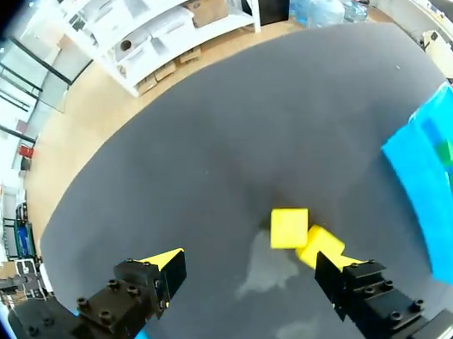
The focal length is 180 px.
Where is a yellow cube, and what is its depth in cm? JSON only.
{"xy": [288, 221], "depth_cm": 14.5}
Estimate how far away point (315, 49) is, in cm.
20.6
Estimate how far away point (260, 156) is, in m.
0.187
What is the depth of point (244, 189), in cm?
18.3
